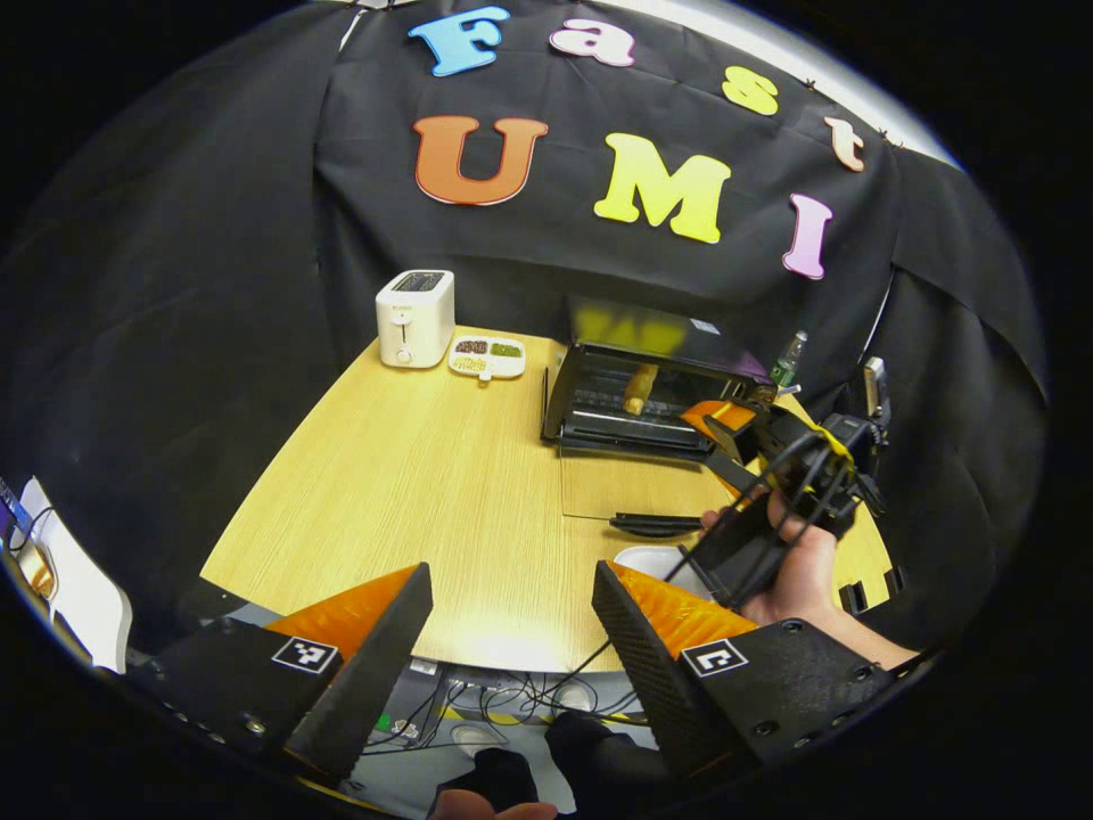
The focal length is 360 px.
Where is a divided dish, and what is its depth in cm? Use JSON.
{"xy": [487, 357], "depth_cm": 72.1}
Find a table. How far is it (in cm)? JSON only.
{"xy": [435, 478], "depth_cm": 46.9}
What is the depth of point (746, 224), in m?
0.720
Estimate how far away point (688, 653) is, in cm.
6.8
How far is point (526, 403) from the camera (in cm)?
64.0
